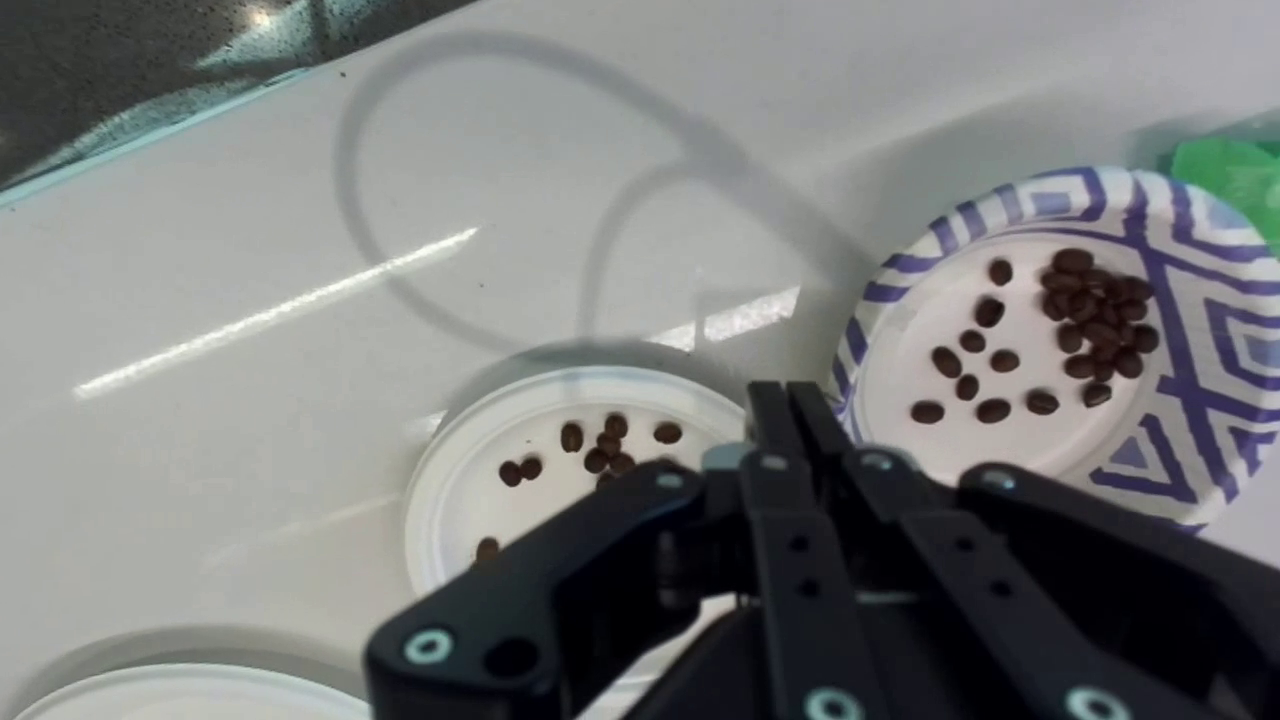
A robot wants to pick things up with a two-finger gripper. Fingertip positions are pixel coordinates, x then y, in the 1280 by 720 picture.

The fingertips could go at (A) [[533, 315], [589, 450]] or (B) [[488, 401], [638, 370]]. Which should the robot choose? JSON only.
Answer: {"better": "A", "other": "too_narrow"}

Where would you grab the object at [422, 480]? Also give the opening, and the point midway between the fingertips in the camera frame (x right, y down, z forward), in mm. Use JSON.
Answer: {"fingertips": [[482, 360], [537, 444]], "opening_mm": 37, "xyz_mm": [-48, 14, 258]}

